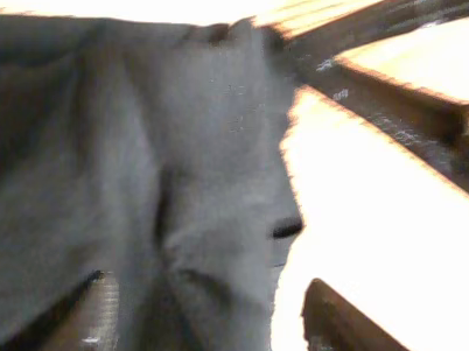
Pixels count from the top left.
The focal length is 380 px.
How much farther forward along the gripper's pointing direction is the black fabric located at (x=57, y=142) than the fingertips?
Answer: 7.8cm
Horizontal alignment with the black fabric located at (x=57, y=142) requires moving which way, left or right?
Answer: left
